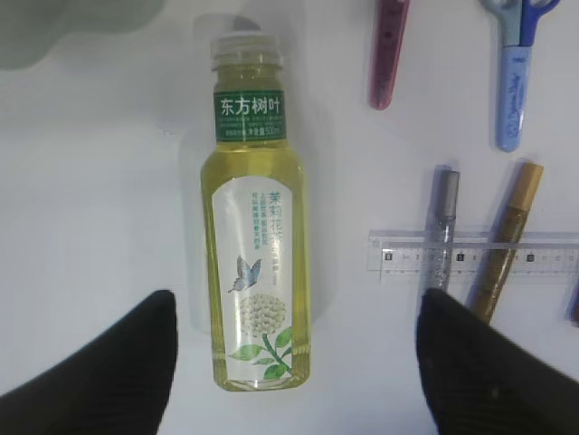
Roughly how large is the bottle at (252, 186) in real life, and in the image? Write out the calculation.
Actual size ≈ 20.0 cm
Opposite edges: (245, 32), (262, 390)
Size in the image = √((262 − 245)² + (390 − 32)²) = 358 px
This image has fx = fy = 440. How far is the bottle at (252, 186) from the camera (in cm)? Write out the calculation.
Depth = focal length × actual size ÷ size in the image = 440 × 20.0 ÷ 358 = 24.6 cm
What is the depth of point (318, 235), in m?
0.308
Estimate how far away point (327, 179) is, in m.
0.301
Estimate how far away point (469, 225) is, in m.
0.316
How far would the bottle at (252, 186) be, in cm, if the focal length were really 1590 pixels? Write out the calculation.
Depth = focal length × actual size ÷ size in the image = 1590 × 20.0 ÷ 358 = 88.8 cm
